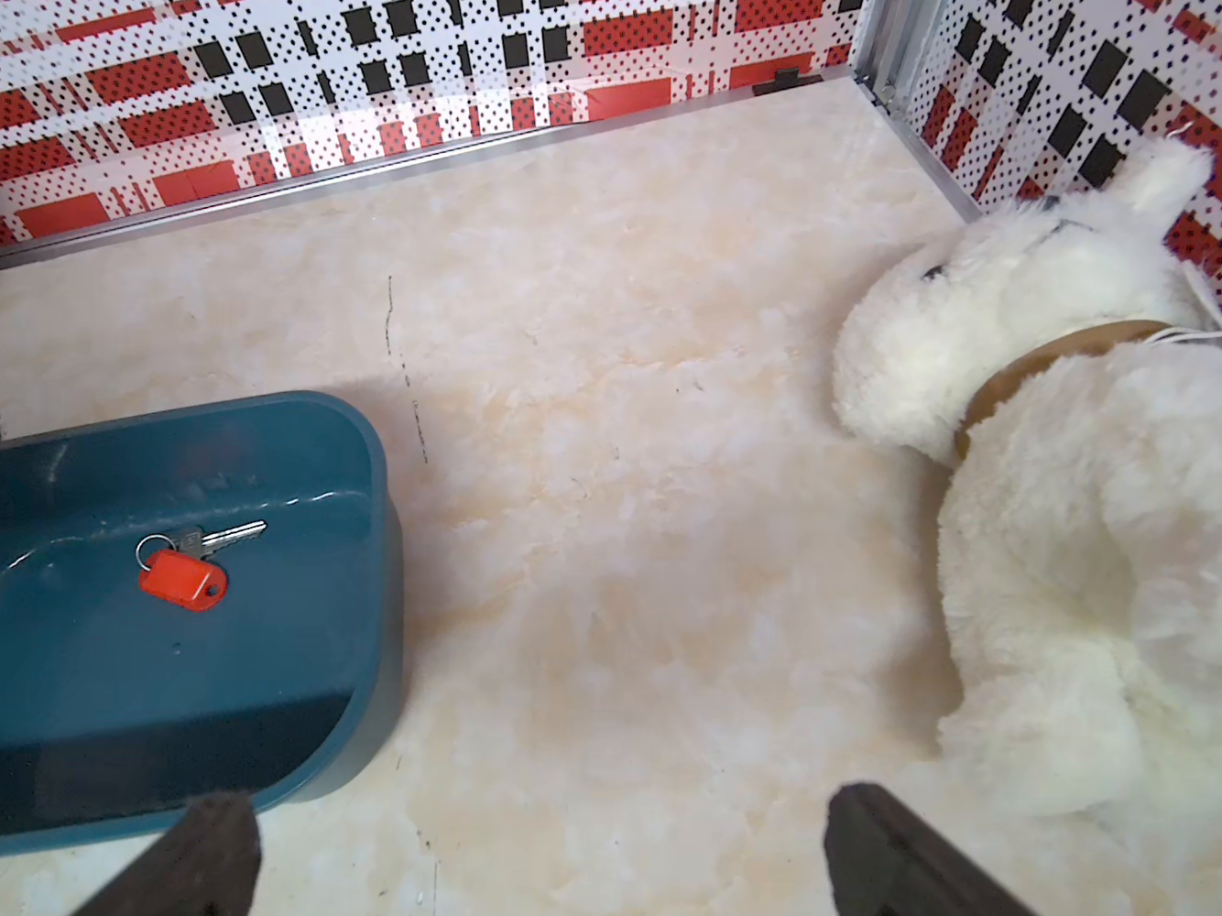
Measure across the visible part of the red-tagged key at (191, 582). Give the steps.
Real size ≈ 4.1 cm
Edge pixels: (150, 567), (223, 595)
Size in the image = sqrt((223 - 150)^2 + (595 - 567)^2) = 78 px
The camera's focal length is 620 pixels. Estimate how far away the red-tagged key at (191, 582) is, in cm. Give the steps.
Depth = focal length * real size / size in the image = 620 * 4.1 / 78 = 32.6 cm
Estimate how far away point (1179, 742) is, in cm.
19.1
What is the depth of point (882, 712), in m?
0.25
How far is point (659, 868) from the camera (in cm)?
23.6
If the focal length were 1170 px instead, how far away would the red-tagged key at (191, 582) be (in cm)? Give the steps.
Depth = focal length * real size / size in the image = 1170 * 4.1 / 78 = 61.5 cm
